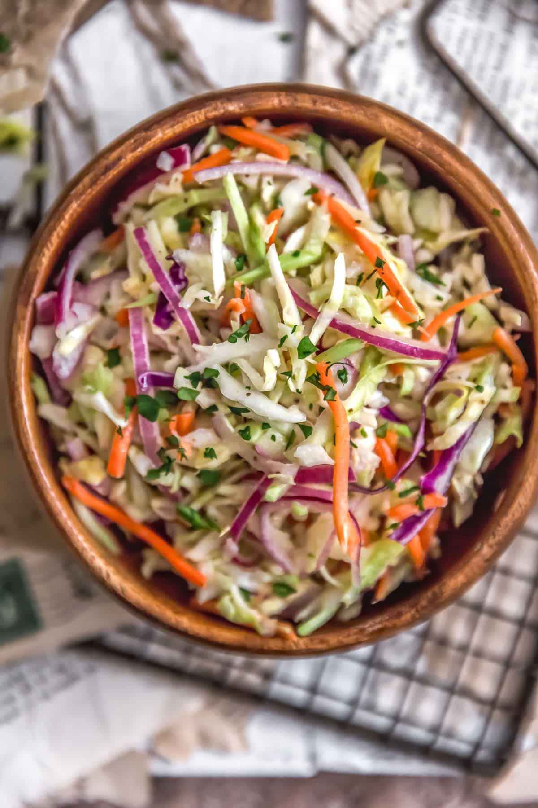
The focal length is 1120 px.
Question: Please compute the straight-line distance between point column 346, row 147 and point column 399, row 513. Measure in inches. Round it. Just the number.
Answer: 5

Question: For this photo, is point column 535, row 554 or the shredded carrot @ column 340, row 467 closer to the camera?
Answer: shredded carrot @ column 340, row 467

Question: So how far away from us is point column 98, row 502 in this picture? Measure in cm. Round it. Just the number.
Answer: 38

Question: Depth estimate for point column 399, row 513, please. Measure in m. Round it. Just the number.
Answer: 0.37

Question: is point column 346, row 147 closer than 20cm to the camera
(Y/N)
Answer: N

